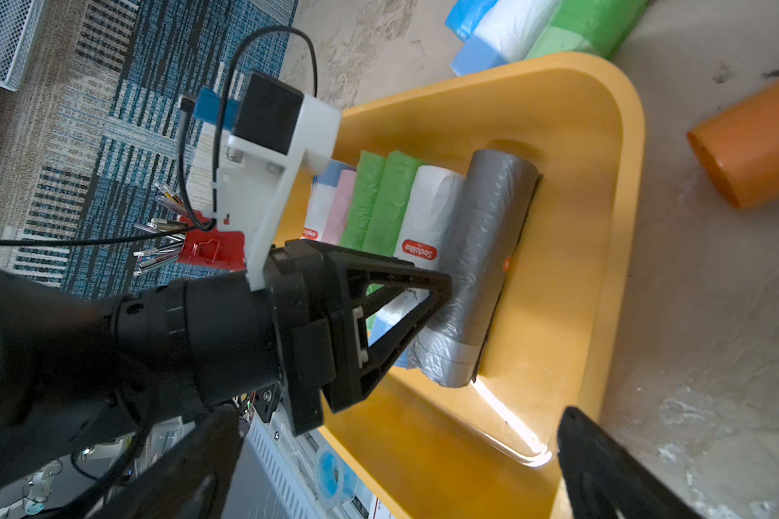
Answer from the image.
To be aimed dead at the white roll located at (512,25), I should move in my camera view up.
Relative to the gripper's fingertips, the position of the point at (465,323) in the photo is higher.
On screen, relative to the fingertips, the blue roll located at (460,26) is higher.
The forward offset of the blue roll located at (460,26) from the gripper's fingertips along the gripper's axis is 256 millimeters.
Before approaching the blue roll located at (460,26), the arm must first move 50 millimeters to the right and 114 millimeters up.
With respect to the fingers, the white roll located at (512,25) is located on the right.
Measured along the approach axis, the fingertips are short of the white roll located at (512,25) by 217 millimeters.
